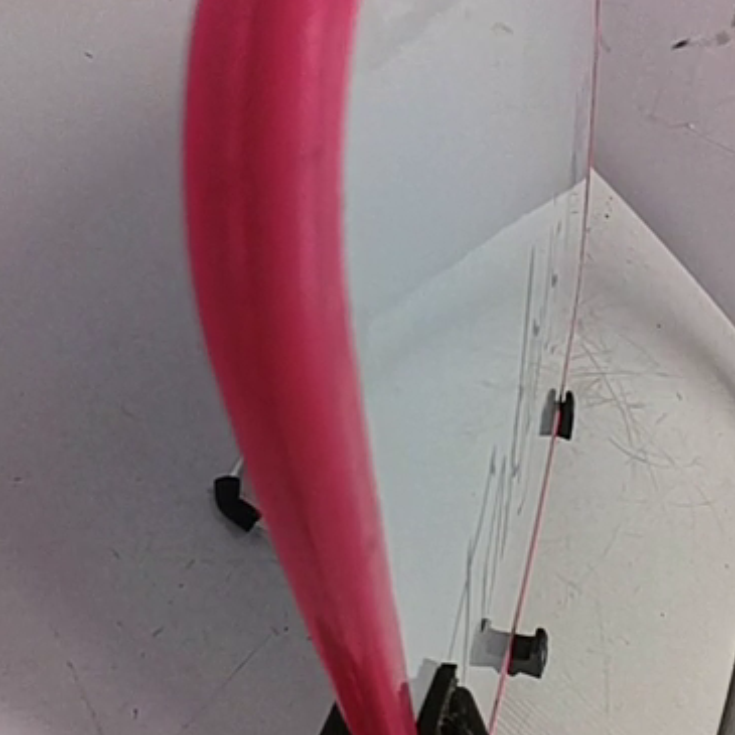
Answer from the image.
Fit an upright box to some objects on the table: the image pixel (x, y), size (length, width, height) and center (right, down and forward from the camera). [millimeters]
small black plastic knob: [530, 653], [24, 14, 26], [73, 139, 303] mm

